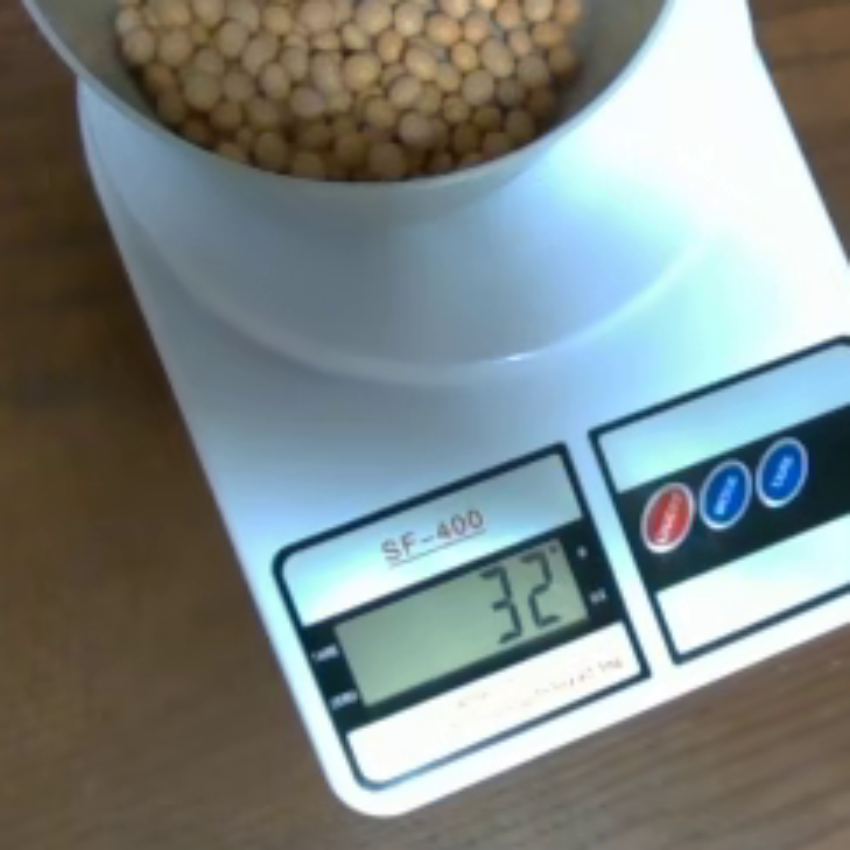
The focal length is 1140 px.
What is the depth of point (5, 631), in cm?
25.0
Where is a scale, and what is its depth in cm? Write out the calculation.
Position in the image: (529, 376)
Edges: (170, 375), (790, 136)
Size in pixels = √((790 - 170)² + (375 - 136)²) = 664 px
Actual size ≈ 15.0 cm
Depth = focal length × actual size / size in pixels = 1140 × 15.0 / 664 = 25.8 cm
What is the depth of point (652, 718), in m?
0.27
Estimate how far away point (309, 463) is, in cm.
24.0
